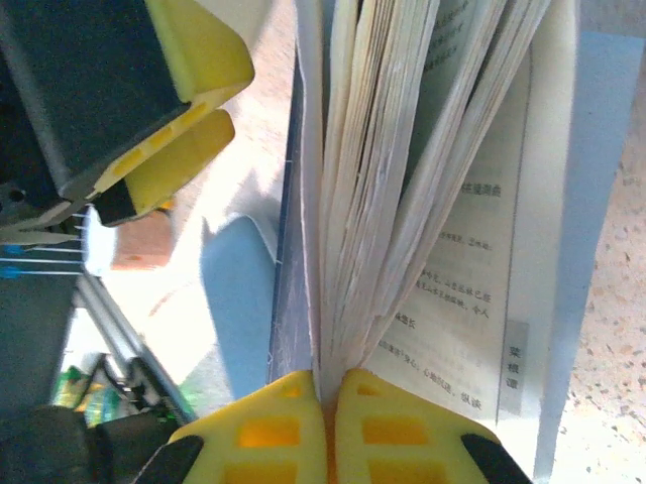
Estimate the camera's range to the spot at pixel (103, 458). Round it.

33cm

Estimate how far from the lens the spot at pixel (145, 320) is. Round it.

45cm

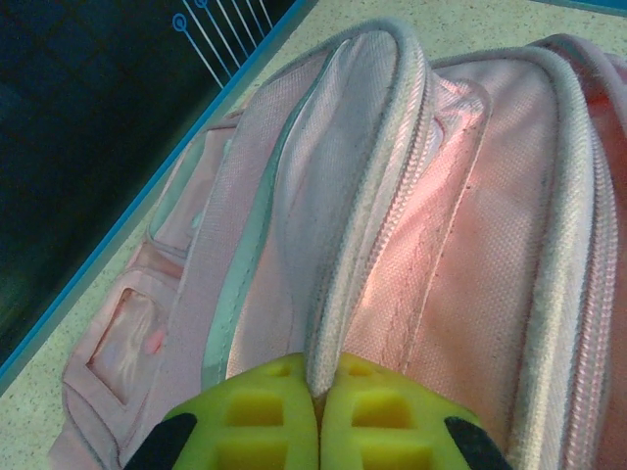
Estimate the camera's range to the spot at pixel (473, 232). Round it.

10cm

Estimate how far from the lens the spot at pixel (482, 180) is. Round it.

11cm

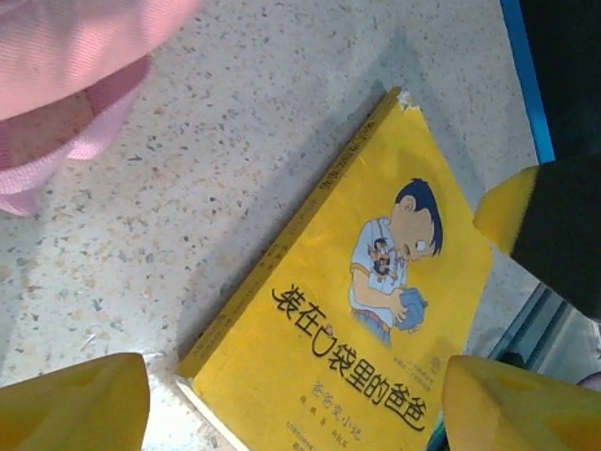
Estimate the camera's range to the spot at pixel (22, 392). Round it.

7cm

Estimate how far from the lens the spot at pixel (259, 290) is. Round it.

21cm

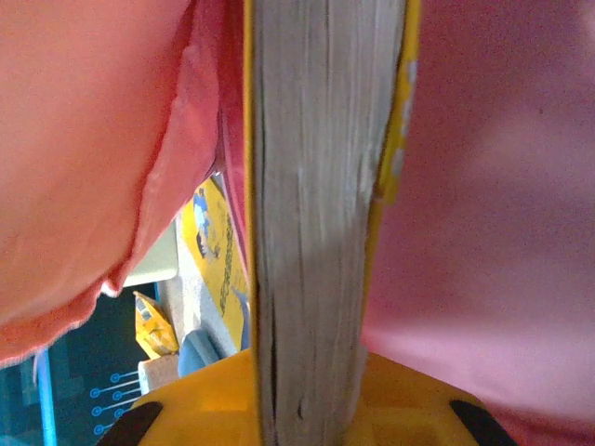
Estimate the camera's range to the spot at pixel (336, 404). Round it.

6cm

Estimate how far from the lens the spot at pixel (226, 334) is. Round it.

45cm

